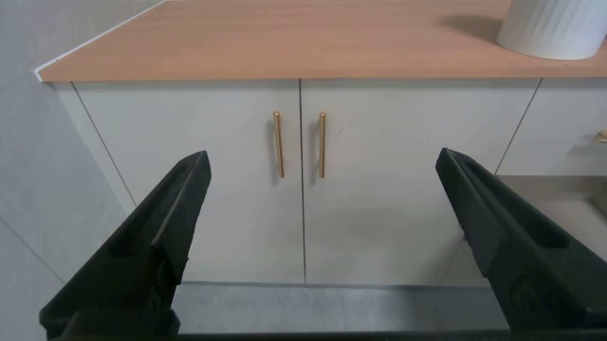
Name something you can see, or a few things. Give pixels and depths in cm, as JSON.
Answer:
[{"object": "cabinet doors", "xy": [295, 161], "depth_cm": 65.0}]

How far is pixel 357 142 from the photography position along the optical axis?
61.3 centimetres

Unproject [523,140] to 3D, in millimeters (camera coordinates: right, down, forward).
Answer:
(433, -67, 601)

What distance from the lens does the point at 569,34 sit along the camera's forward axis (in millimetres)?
489

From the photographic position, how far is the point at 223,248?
0.869 metres

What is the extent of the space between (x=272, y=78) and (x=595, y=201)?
91.1 cm

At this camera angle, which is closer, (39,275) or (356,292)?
(39,275)

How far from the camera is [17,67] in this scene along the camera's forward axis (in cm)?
50.2

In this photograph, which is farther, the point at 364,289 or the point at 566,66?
the point at 364,289

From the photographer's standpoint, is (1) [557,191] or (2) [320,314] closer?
(1) [557,191]

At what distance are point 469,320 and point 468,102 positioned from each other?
785mm

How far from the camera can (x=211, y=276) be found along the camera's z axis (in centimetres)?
96.8

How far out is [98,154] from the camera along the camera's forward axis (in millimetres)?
656

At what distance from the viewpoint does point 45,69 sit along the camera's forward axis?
0.536 m

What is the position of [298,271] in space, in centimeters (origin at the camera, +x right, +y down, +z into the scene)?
(-1.3, 29.5, 94.2)

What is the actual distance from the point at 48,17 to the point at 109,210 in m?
0.407

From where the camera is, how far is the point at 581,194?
833 mm

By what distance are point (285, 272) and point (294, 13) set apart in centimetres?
75.4
